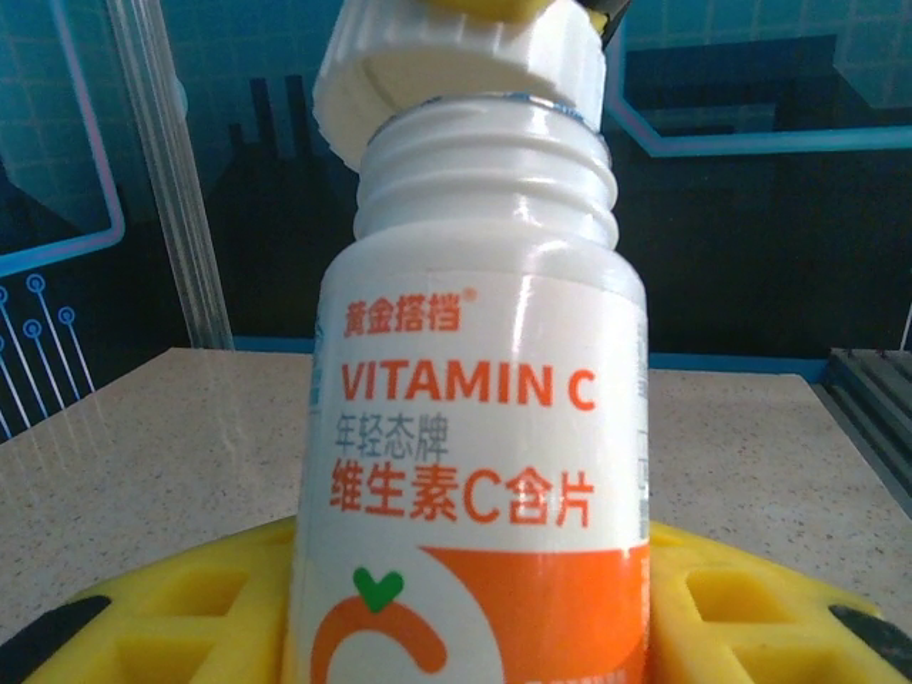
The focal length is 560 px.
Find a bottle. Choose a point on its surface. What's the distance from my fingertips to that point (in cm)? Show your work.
Where the fingertips would meet: pixel (463, 545), depth ≈ 9.3 cm
Bottle: pixel (473, 540), depth ≈ 4.9 cm
Forward = object depth − fingertip depth = 4.9 − 9.3 = -4.4 cm
Right of the fingertips ≈ 0.0 cm
Down from the fingertips ≈ -1.6 cm
Distance = √(forward² + right² + down²) = √((-4.4)² + 0.0² + (-1.6)²) = 4.7 cm
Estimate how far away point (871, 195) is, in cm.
50.6
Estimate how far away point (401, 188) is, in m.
0.06
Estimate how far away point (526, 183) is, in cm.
6.1
